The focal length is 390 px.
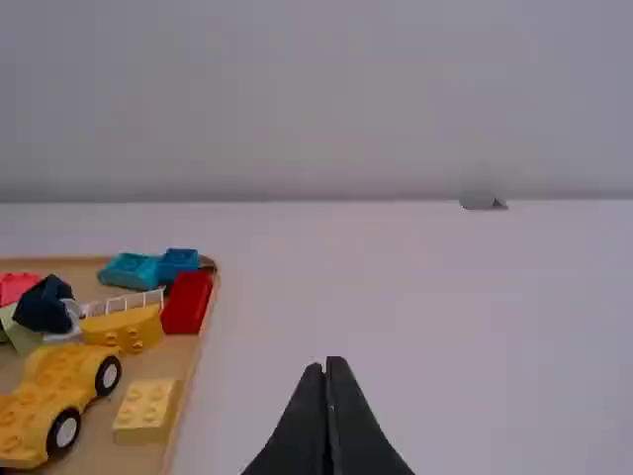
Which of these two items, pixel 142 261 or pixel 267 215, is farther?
pixel 267 215

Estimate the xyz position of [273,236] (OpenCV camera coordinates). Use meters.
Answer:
(-0.065, -0.007, 0.489)

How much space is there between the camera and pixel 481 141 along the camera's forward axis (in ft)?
1.834

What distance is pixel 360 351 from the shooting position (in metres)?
0.335

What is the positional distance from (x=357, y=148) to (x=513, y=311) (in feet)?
0.996

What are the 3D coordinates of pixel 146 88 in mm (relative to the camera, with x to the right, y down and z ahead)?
(-232, -199, 499)

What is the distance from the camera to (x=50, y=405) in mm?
253

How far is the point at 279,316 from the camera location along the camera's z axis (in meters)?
0.371

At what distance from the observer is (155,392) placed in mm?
276

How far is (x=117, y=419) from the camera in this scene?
25.8 cm

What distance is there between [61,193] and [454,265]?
0.564 m

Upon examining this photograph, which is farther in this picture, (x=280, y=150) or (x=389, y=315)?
(x=280, y=150)

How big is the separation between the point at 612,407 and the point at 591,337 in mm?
74

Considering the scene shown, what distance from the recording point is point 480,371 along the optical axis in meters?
0.319

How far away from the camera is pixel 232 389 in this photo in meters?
0.303

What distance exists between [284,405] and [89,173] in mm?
465

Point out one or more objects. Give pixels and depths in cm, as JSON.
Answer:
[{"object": "small yellow brick", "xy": [147, 409], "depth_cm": 26.2}]

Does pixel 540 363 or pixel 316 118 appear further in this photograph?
pixel 316 118
